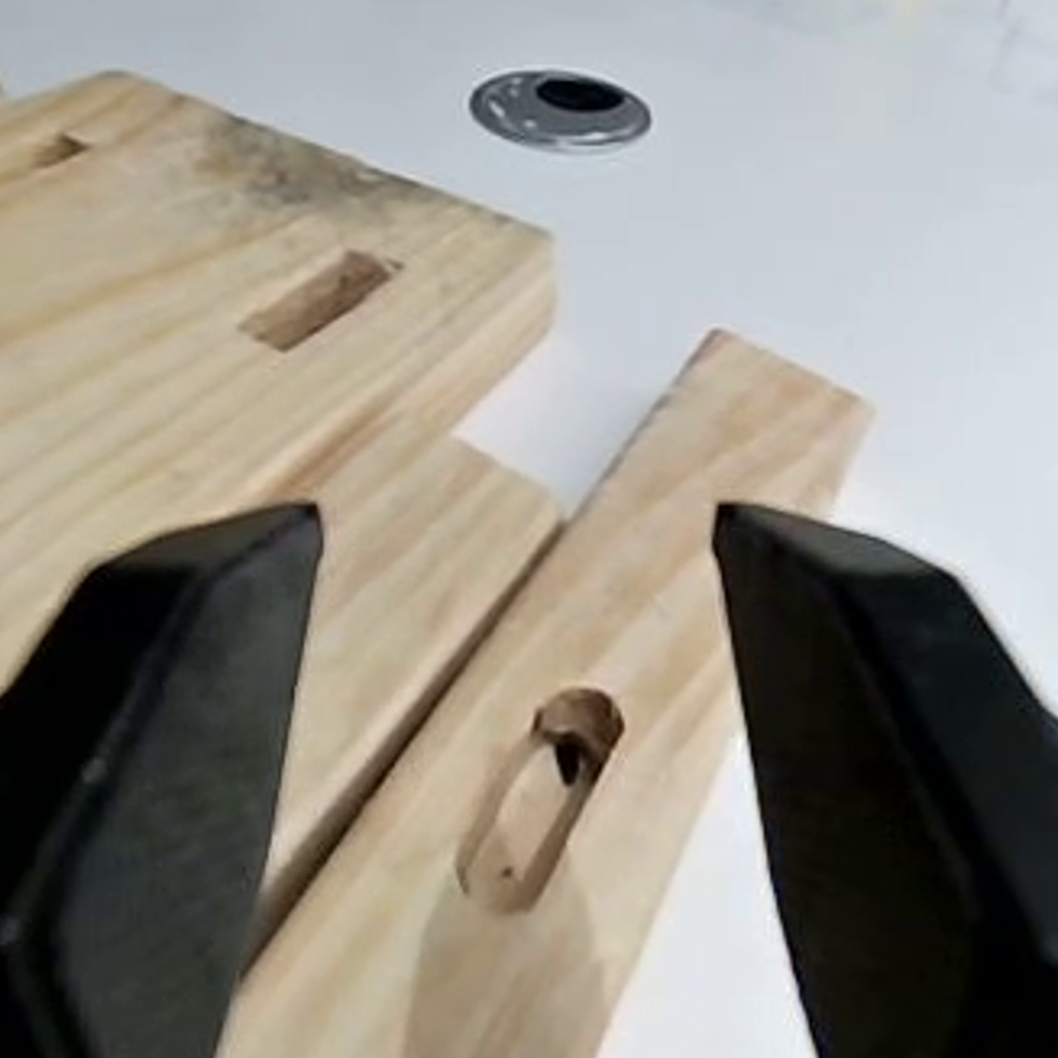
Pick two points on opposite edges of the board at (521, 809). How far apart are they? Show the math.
Actual size ≈ 3.4 cm
Opposite edges: (404, 759), (671, 874)
Size in pixels = sqrt((671 - 404)^2 + (874 - 759)^2) = 291 px
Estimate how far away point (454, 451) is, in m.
0.16
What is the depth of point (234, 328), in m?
0.18
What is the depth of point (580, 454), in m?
0.19
